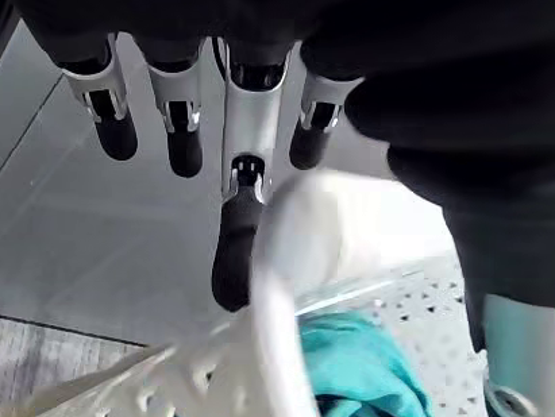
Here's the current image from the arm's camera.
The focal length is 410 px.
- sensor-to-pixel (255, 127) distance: 13.8 cm
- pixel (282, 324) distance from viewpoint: 8.1 cm
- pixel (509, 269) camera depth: 7.1 cm
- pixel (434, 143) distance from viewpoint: 6.4 cm
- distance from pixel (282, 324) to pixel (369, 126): 4.2 cm
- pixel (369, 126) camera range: 7.0 cm
